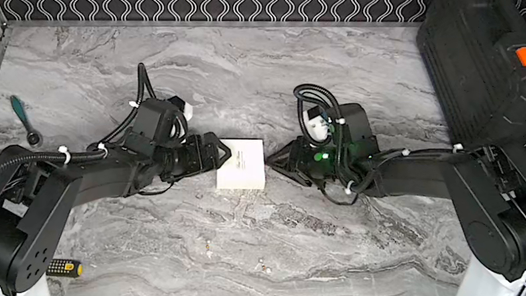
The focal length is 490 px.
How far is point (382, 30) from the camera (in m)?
1.218
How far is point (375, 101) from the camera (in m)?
1.084
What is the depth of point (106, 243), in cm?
89.0
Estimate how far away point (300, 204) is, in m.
0.937
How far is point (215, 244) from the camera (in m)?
0.888
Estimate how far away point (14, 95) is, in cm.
109.1
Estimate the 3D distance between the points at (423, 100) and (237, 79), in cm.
41.3
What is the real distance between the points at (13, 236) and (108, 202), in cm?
46.2
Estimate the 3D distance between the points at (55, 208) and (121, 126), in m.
0.293
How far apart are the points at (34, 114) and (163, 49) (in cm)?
32.7
